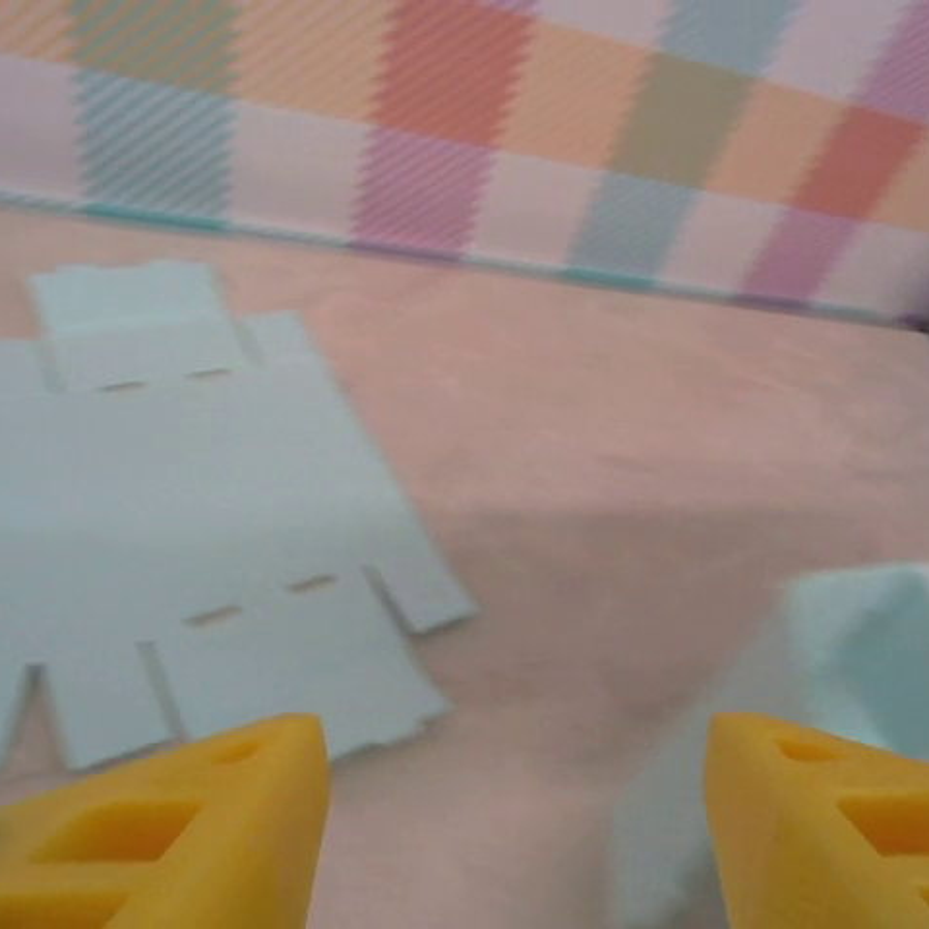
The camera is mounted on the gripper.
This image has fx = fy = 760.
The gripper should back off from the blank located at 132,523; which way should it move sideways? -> right
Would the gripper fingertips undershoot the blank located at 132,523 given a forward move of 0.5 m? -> nope
